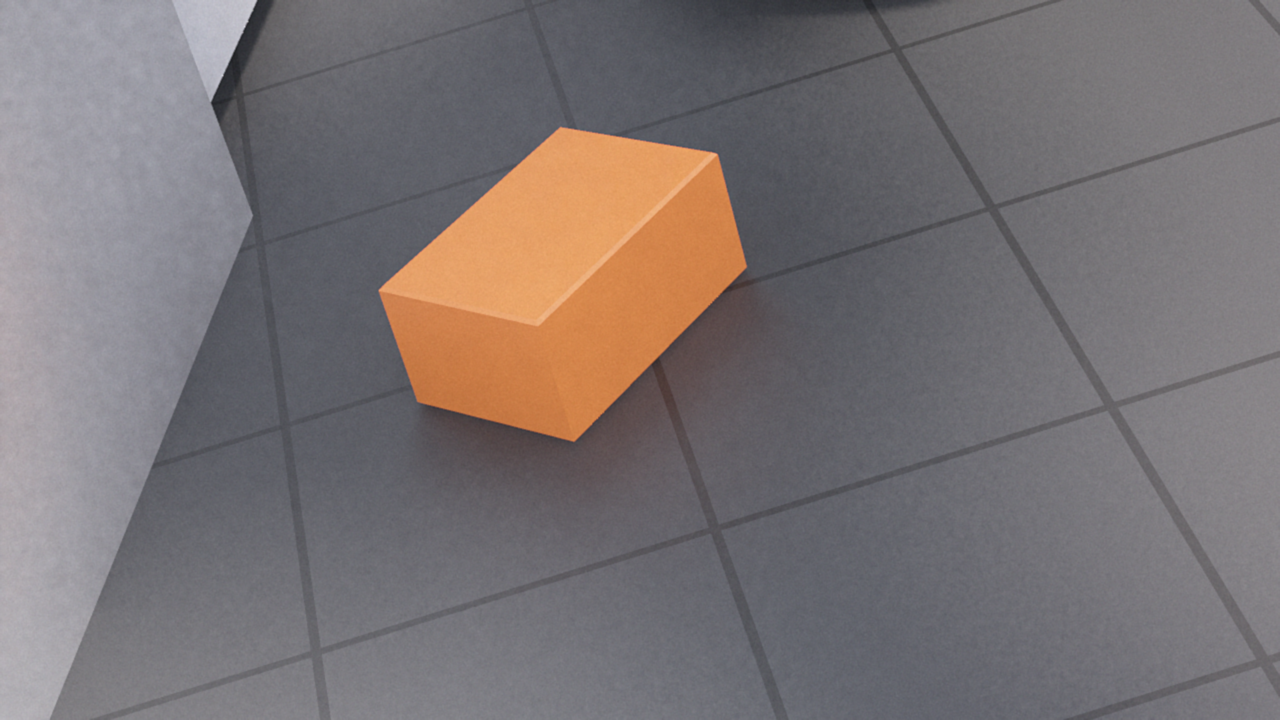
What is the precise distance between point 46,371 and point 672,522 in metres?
0.093

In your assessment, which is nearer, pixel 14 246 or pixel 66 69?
pixel 14 246

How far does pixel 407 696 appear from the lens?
1.213ft

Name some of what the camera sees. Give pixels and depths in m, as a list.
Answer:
- block [565,281]: 0.402 m

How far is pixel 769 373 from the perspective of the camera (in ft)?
1.347

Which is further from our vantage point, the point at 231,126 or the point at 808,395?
the point at 231,126

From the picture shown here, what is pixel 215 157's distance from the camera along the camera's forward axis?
473 millimetres

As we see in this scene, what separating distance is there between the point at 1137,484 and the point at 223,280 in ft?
0.566

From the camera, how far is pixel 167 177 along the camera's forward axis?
45.1 cm

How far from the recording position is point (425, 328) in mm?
412

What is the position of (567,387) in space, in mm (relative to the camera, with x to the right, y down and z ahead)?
(-11, 4, 403)

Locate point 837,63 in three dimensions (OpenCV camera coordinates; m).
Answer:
(0.034, -0.052, 0.482)

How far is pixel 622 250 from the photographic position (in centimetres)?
40.8

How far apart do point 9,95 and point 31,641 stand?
0.258ft

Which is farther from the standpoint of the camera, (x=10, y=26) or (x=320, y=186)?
(x=320, y=186)

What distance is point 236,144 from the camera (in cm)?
51.0

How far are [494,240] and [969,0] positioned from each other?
117mm

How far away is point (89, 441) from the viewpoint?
408 mm
